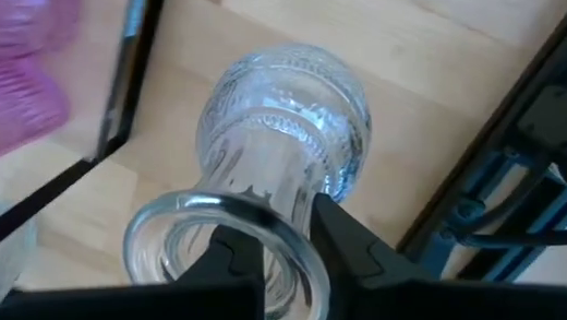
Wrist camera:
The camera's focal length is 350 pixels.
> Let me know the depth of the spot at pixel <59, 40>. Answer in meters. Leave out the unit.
0.188
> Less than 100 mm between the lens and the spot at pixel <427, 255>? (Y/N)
N
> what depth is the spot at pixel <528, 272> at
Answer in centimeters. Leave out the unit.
26.4
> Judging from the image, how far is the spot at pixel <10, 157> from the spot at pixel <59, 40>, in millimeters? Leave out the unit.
152
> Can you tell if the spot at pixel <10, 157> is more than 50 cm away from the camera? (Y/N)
N
